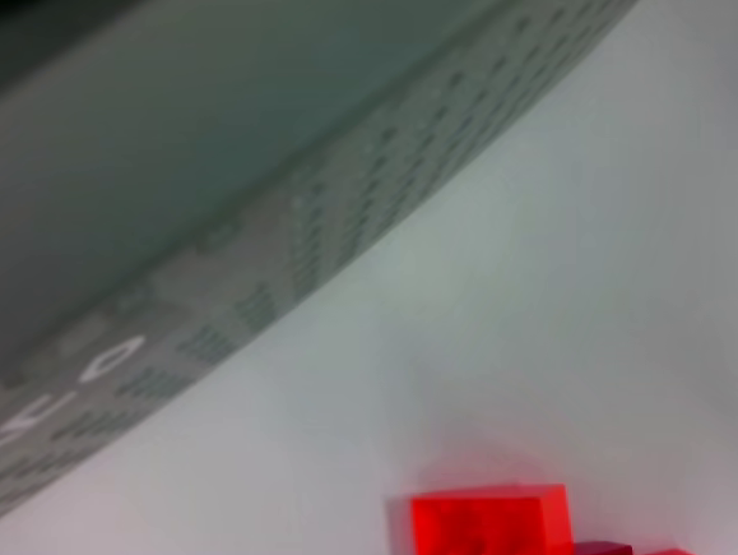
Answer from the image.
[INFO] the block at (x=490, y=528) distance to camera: 0.18 m
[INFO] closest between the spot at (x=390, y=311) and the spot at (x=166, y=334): the spot at (x=166, y=334)
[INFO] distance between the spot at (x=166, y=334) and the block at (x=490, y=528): 0.11 m
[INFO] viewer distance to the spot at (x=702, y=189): 0.21 m
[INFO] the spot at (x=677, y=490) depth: 0.20 m
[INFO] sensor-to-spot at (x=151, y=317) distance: 0.09 m
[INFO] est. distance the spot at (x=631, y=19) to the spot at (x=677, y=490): 0.12 m
